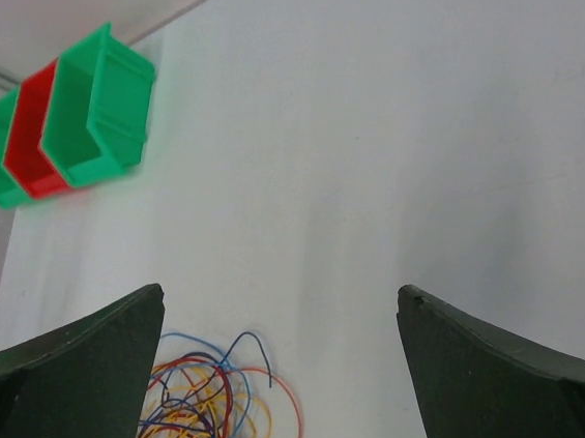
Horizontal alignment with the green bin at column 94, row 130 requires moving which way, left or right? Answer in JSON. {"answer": "left"}
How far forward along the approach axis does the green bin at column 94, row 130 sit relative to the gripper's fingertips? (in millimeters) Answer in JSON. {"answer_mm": 313}
